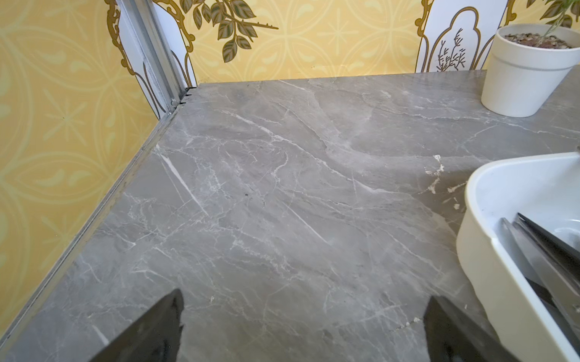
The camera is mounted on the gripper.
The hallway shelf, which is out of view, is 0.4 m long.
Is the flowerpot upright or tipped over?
Upright
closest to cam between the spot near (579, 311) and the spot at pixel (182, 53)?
The nearer one is the spot near (579, 311).
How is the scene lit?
The scene is brightly and fairly evenly lit.
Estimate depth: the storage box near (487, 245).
Close to 15.1 centimetres.
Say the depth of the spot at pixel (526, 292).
About 12.7 centimetres from the camera.
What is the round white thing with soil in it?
It is a white plant pot.
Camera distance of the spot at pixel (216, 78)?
Roughly 49.5 centimetres from the viewpoint.
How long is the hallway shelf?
The hallway shelf is 0.4 m long.
